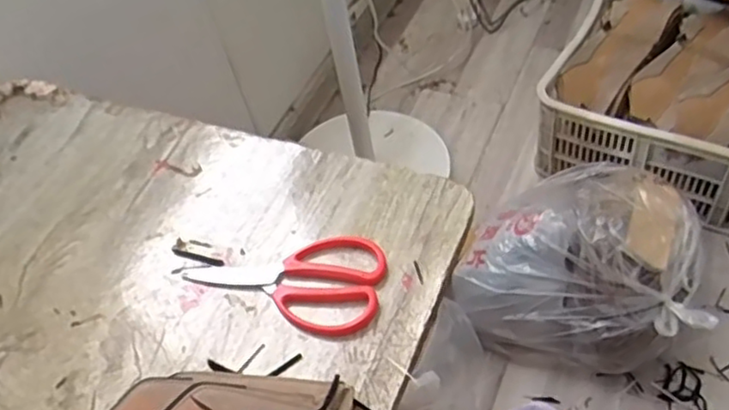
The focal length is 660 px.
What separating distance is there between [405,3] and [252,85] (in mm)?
730

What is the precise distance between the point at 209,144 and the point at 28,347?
0.904ft

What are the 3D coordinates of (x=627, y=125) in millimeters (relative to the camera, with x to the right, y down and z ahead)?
(475, -141, 1166)

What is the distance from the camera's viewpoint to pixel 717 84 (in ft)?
3.836

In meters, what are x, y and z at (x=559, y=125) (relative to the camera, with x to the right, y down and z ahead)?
(0.384, -0.152, 1.282)

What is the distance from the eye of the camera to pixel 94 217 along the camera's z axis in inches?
28.49

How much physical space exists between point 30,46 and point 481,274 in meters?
0.688

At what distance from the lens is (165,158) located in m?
0.766

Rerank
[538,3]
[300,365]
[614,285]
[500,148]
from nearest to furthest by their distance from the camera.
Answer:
[300,365] < [614,285] < [500,148] < [538,3]

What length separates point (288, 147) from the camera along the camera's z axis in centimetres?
75.4

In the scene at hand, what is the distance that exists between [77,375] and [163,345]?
0.242 feet

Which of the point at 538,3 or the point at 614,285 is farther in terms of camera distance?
the point at 538,3

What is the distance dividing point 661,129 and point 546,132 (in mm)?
247

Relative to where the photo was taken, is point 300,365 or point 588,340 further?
point 588,340

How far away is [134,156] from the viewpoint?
0.776 meters

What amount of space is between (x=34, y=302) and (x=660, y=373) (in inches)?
36.08

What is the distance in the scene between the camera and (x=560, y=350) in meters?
1.036

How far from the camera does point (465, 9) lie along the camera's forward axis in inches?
68.64

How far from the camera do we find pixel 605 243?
91.2cm

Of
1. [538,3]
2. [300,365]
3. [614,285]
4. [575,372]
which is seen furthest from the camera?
[538,3]

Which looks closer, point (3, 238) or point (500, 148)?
point (3, 238)

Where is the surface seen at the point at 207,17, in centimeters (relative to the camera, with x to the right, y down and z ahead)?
(-25.8, -31.3, 124.4)

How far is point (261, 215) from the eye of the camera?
2.265 feet
